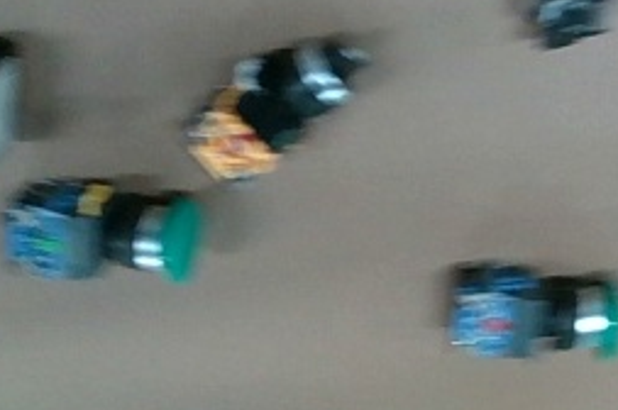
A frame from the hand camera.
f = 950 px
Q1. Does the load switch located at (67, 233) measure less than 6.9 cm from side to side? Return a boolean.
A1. True

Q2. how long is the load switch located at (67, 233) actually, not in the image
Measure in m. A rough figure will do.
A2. 0.08 m.

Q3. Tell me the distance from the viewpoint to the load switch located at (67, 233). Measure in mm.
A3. 401 mm.

